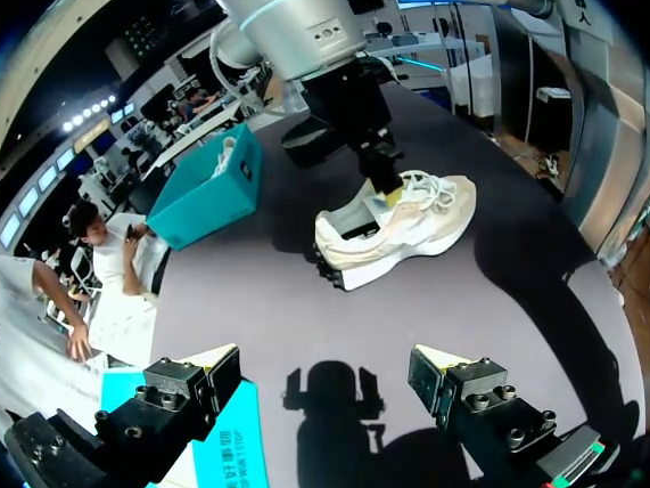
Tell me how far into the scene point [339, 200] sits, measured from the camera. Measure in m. 0.51 m.
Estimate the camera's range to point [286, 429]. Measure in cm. 26 cm.
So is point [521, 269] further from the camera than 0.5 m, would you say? No.
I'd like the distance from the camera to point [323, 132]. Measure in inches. 8 in.
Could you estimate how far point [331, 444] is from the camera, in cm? 23 cm.
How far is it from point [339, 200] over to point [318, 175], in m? 0.13 m.
